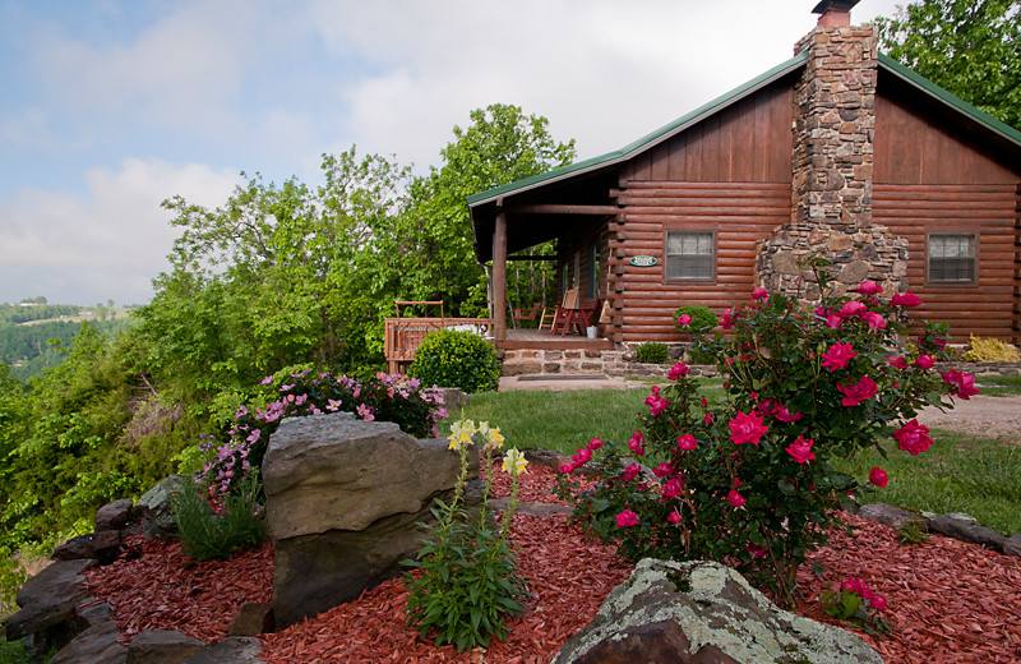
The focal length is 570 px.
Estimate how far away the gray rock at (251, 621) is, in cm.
263.7
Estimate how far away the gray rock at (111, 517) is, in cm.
446.9
